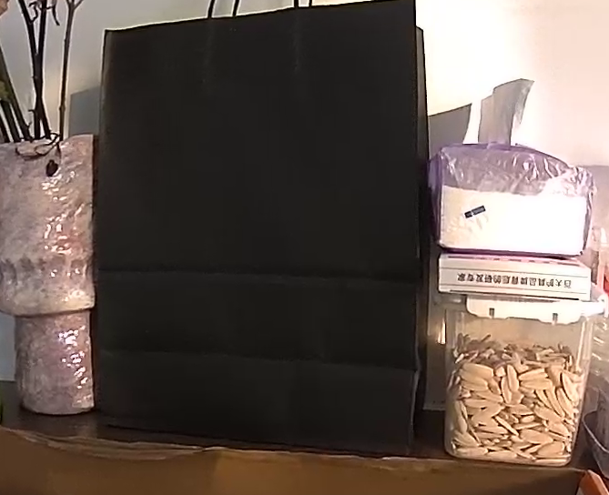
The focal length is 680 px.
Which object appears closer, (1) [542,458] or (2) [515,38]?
(1) [542,458]

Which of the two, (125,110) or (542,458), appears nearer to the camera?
(542,458)

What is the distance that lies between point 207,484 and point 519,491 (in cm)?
14.7

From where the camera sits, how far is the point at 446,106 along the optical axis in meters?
0.555

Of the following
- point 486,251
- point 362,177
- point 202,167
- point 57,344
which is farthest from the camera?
point 57,344

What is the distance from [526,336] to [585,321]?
0.043 meters

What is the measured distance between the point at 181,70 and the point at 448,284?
0.258 m

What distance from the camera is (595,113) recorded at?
52.5cm

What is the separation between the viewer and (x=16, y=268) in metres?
0.523

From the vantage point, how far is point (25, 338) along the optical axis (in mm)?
554

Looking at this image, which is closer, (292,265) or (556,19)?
(292,265)

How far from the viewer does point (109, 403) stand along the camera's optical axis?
0.530m

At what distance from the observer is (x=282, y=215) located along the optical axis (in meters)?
0.485

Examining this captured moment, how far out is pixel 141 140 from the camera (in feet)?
1.681

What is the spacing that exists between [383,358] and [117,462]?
21.7 cm

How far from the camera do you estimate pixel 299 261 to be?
1.586ft

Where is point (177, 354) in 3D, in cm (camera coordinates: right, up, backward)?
(-9.8, -8.1, -51.3)

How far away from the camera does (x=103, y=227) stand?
1.716ft

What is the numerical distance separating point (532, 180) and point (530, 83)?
2.56 inches

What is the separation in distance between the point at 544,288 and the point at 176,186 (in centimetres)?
27.4

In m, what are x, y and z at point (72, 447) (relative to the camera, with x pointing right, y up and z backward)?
(-0.118, -0.098, -0.319)

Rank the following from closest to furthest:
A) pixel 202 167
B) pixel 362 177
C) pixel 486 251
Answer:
pixel 486 251 → pixel 362 177 → pixel 202 167

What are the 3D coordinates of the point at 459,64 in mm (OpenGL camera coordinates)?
(128, 159, -549)
